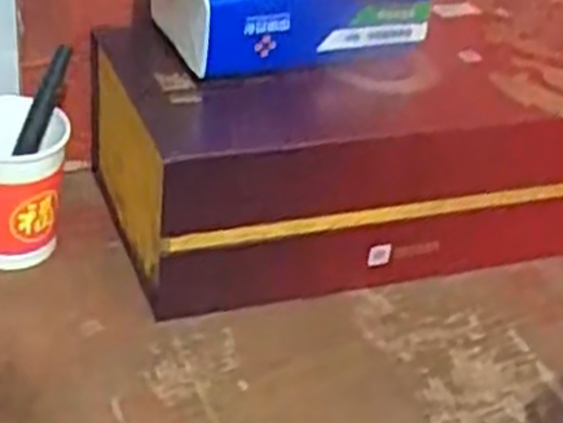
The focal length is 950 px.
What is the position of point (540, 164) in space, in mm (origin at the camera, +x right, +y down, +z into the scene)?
(157, -28, 583)

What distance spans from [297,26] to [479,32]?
0.523 ft

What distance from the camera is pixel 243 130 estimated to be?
59.3 centimetres

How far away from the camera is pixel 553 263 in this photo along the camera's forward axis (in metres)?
0.638

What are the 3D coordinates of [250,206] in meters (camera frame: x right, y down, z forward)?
(-0.017, -0.003, 0.518)

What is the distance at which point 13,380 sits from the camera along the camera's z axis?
487mm

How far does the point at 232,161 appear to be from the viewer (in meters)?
0.496

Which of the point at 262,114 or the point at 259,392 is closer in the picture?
the point at 259,392

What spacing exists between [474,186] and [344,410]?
16.0 centimetres

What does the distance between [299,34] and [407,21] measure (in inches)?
2.92

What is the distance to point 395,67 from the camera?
0.610 meters

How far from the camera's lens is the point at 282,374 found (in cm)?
51.5

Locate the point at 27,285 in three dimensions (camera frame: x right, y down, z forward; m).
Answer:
(-0.152, 0.044, 0.564)

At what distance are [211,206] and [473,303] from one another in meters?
0.188

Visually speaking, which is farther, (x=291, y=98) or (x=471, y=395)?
(x=291, y=98)

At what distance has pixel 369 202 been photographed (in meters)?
0.550

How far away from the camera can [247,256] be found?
543mm

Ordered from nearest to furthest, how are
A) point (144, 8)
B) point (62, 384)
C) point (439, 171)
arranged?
point (62, 384) < point (439, 171) < point (144, 8)

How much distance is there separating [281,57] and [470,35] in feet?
0.512

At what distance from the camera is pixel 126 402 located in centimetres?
48.7

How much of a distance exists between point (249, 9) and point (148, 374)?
212 millimetres

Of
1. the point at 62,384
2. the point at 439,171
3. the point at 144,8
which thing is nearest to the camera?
the point at 62,384
